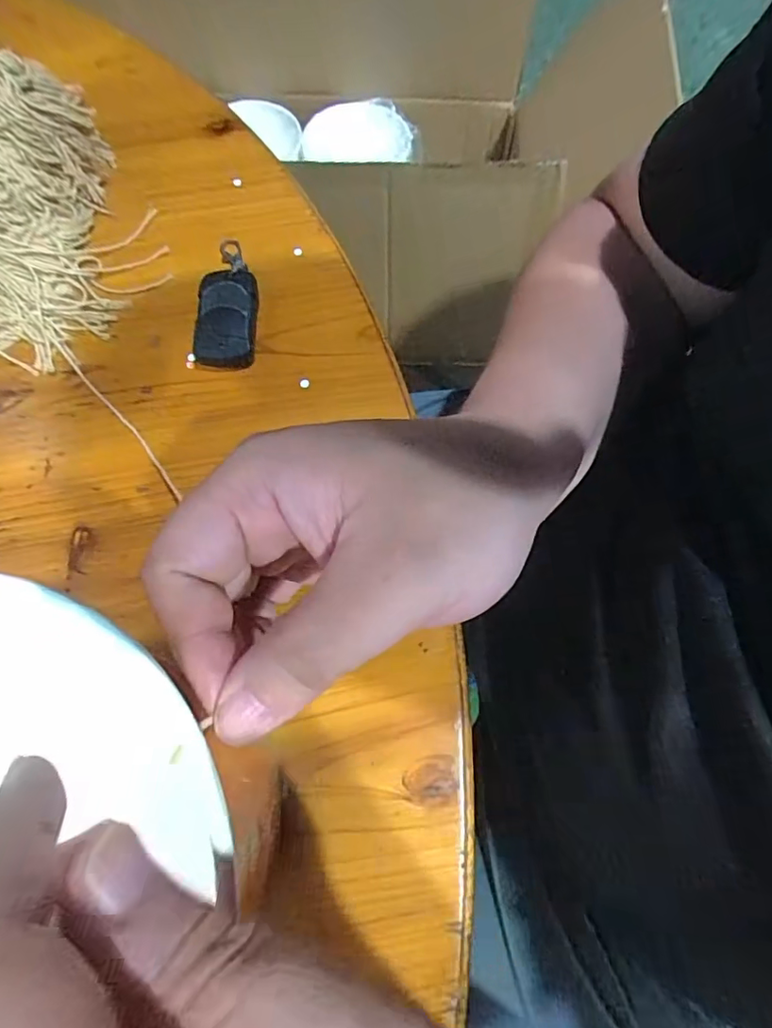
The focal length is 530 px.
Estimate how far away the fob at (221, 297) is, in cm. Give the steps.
Opposite edges: (235, 240), (221, 370)
True size ≈ 8.0 cm
Size in pixels = √((235 - 221)² + (370 - 240)²) = 131 px
Distance = focal length · true size / size in pixels = 530 · 8.0 / 131 = 32.4 cm
